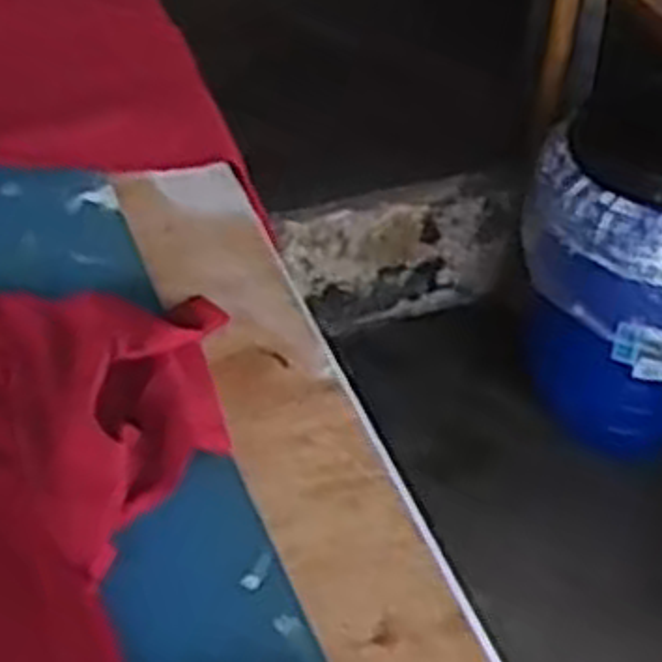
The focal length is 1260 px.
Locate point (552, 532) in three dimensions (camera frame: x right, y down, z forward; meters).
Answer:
(0.343, 0.315, 2.022)

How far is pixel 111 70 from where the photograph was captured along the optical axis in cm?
104.5

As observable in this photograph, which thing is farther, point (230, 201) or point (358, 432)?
point (230, 201)

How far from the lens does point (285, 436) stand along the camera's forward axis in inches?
29.61

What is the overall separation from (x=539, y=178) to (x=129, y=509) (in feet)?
3.63

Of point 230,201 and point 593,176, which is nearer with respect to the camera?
point 230,201

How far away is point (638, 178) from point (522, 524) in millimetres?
646

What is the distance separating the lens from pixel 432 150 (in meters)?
1.95

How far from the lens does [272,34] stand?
1.77m

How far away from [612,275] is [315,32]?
1.791 ft

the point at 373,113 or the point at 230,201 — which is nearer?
the point at 230,201

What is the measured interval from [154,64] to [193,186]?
0.548 feet

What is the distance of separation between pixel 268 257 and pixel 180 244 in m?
0.06

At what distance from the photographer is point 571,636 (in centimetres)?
184.0

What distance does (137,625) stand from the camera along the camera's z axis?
0.64 m

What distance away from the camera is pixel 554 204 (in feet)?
5.40

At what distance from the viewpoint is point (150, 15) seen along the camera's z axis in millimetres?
1102

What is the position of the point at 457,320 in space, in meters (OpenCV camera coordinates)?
(0.206, -0.017, 2.124)

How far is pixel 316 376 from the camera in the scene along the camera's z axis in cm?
79.4

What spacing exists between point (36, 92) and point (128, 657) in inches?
21.49

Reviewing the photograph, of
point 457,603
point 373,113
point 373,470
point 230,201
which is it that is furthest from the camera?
point 373,113

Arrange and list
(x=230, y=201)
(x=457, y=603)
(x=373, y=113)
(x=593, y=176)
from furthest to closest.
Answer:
(x=373, y=113) > (x=593, y=176) > (x=230, y=201) > (x=457, y=603)

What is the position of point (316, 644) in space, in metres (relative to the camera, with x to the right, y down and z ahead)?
(-0.008, 0.159, 0.644)
